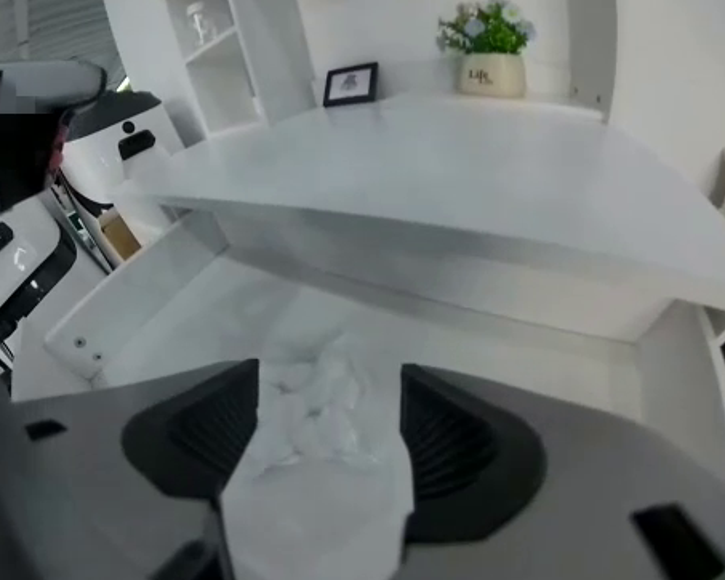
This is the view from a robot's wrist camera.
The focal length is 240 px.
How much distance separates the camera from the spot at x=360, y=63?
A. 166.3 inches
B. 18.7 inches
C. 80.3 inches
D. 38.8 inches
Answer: B
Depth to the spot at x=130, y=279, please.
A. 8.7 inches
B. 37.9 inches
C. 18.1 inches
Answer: A
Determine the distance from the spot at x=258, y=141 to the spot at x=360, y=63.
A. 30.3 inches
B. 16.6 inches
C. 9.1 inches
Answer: B
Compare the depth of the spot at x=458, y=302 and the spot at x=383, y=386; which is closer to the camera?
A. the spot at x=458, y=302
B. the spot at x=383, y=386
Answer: B
